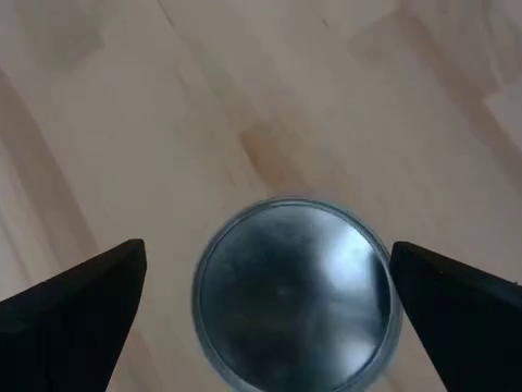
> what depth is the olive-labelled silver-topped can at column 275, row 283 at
11.7 cm, roughly.
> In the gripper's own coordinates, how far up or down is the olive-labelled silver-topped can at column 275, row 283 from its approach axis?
A correction of 1.1 cm down.
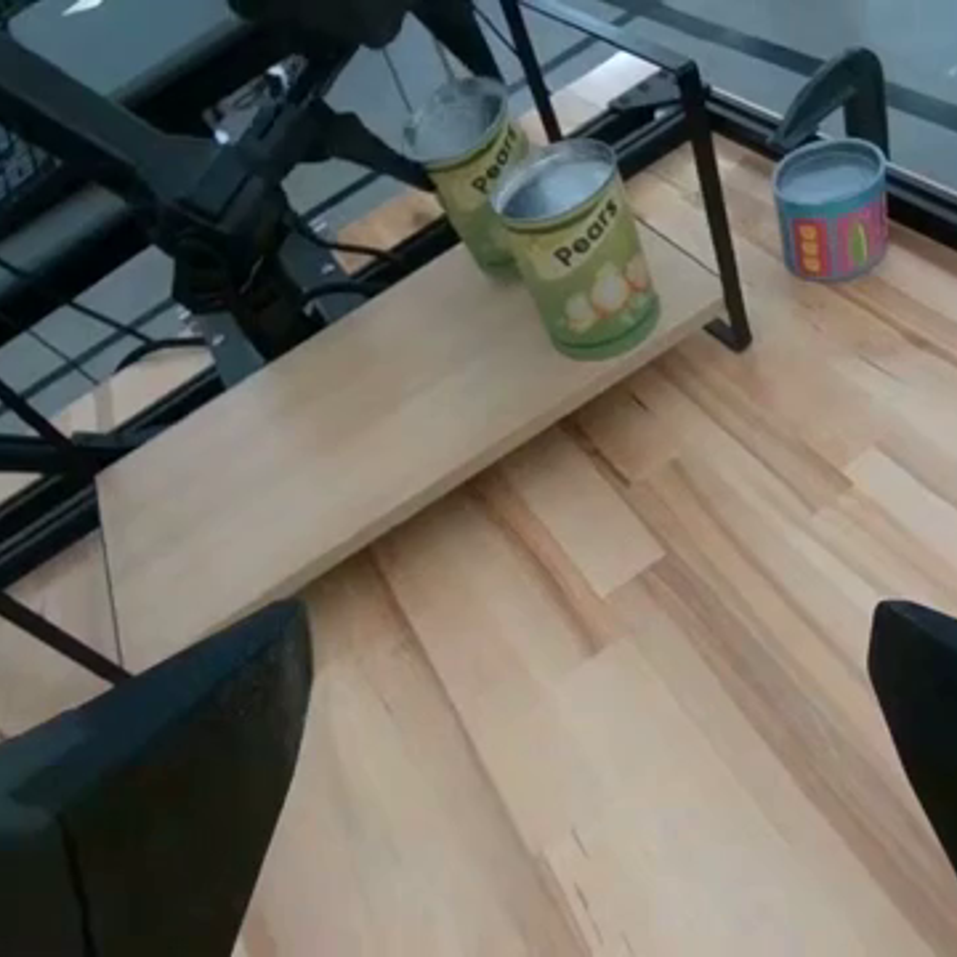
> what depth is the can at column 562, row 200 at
43.1 cm, roughly.
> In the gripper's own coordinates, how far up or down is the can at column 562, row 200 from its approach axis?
A correction of 3.7 cm up.
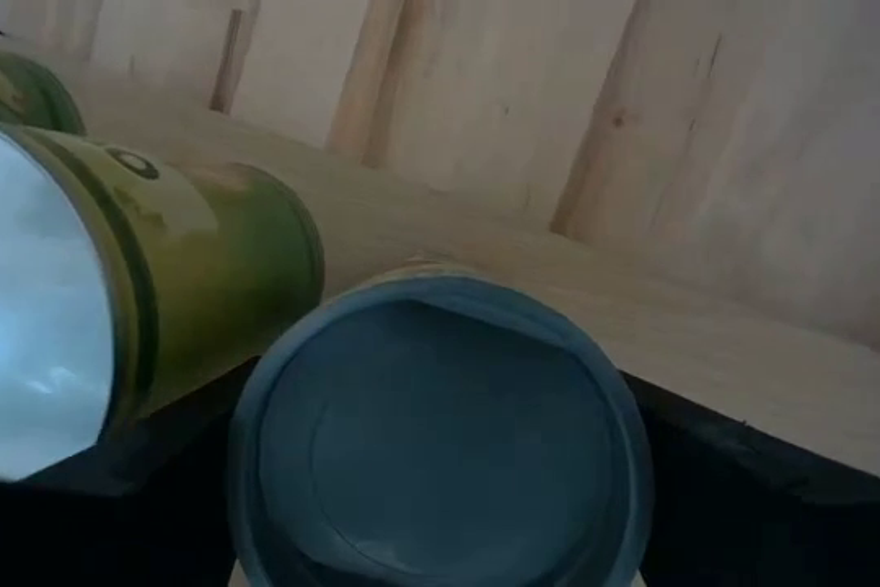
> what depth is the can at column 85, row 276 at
7.8 cm, roughly.
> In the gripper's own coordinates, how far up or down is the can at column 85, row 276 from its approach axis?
A correction of 3.2 cm up.
